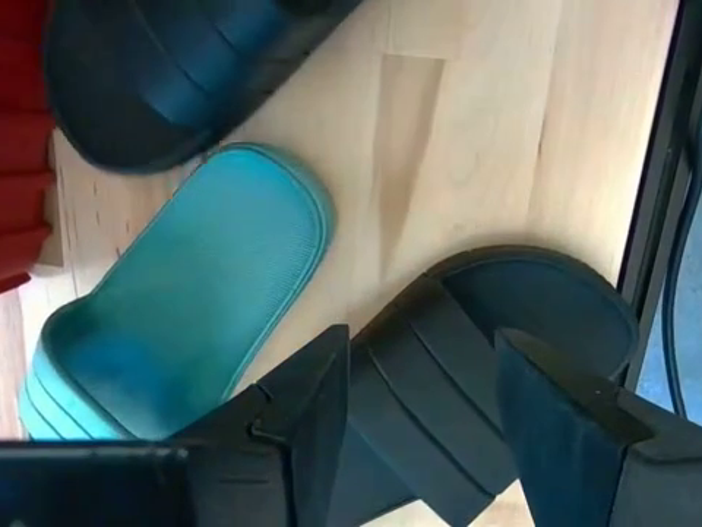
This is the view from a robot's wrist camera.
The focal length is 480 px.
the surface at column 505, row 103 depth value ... 230 mm
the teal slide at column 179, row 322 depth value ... 262 mm
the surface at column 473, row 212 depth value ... 247 mm
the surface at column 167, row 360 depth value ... 261 mm
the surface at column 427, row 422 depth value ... 224 mm
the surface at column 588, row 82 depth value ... 221 mm
